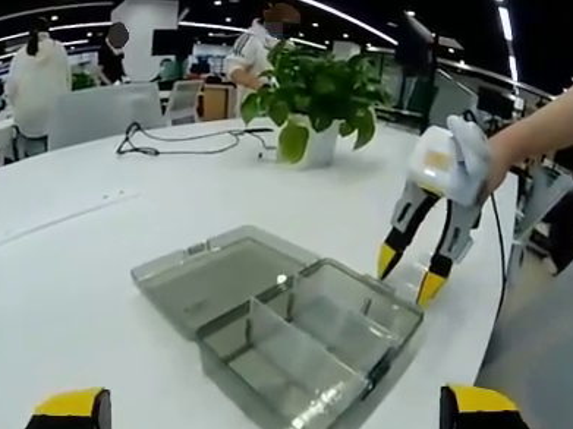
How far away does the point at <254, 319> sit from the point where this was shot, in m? 0.237m
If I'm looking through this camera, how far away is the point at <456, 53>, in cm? 416.0cm
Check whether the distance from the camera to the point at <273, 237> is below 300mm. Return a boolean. false
